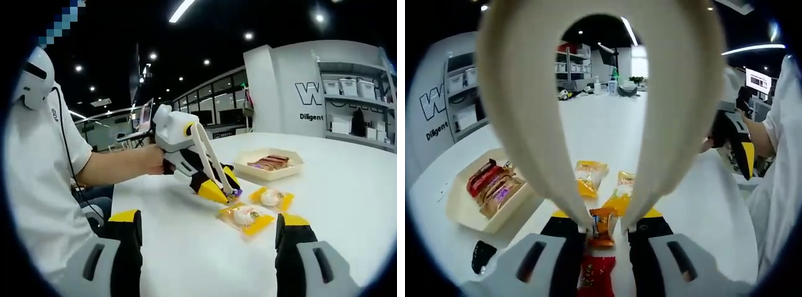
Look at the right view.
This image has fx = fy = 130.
Q1. What's the depth to the spot at (679, 207)?
A1. 0.133 m

Q2. Is the white counter at pixel (604, 136) nearer to the camera than the orange snack packet at pixel (602, 224), or the other way round?
A2. the orange snack packet

Q3. Next: the spot at (631, 225) or the spot at (574, 66), which is closer to the camera?
A3. the spot at (631, 225)

Q4. So how far away from us is the spot at (562, 52) in this picture?
A4. 2.474 m

